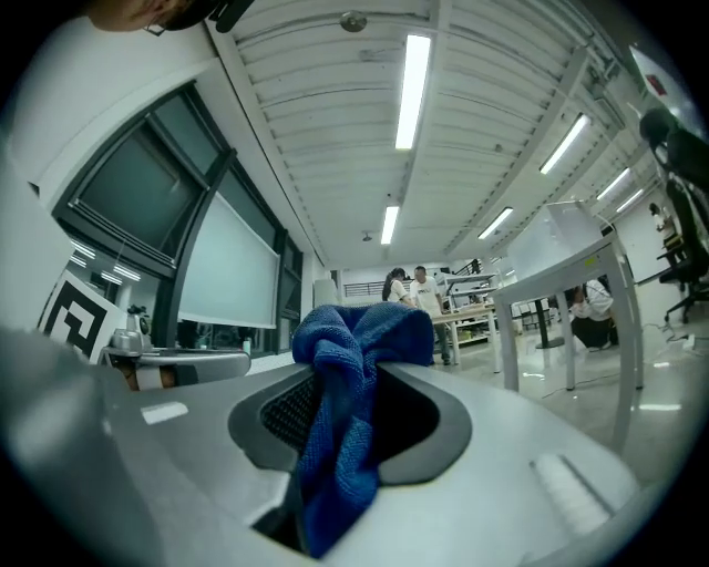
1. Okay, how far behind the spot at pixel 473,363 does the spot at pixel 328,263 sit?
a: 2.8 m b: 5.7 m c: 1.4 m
a
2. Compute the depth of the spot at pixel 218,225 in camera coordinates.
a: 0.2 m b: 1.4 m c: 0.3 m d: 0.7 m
b
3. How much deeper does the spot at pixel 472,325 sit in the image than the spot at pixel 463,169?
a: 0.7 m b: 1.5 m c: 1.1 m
b
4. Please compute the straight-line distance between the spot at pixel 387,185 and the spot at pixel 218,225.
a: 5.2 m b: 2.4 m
b
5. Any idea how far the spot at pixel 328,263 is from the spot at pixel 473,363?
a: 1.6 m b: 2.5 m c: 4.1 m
c
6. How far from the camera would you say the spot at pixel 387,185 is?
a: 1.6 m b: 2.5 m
b
